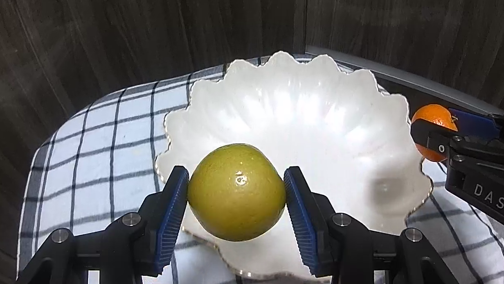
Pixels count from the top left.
Q1. Would a ruler show the yellow-green citrus fruit as wider than 57 mm? Return a boolean.
A1. False

Q2. Quick one: depth of the checked cloth (mm)? Number only.
A2. 335

Q3. What is the direct line distance between the white scalloped bowl @ (304, 103) and the mandarin @ (433, 118) (mm)? Number only.
A3. 200

